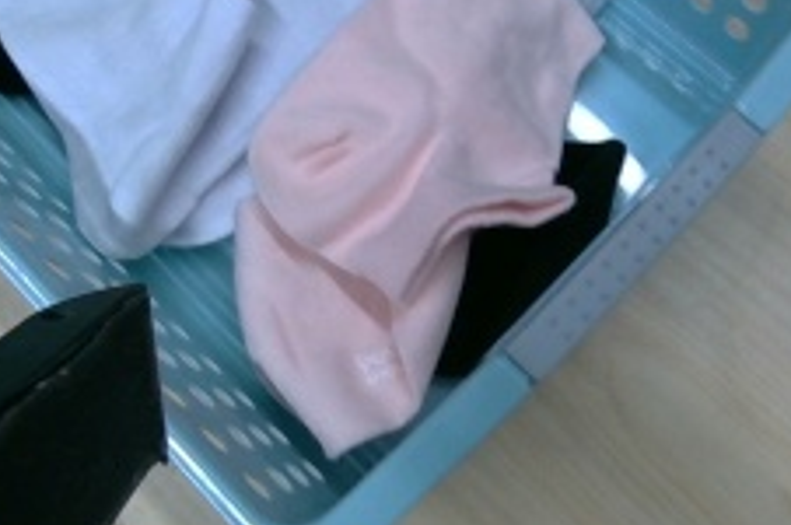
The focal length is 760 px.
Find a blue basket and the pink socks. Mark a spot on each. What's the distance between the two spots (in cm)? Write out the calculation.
Blue basket: pixel (649, 253), depth ≈ 17.0 cm
Pink socks: pixel (421, 173), depth ≈ 23.0 cm
Gap in the image plane ≈ 5.9 cm
Depth gap = 23.0 - 17.0 = 6.0 cm
Total distance = √(gap in the image plane² + depth gap²) = √(5.9² + 6.0²) = 8.4 cm
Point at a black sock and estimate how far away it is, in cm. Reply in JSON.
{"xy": [533, 253], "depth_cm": 23.0}
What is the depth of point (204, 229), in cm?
24.8
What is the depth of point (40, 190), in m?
0.238
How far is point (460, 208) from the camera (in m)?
0.222
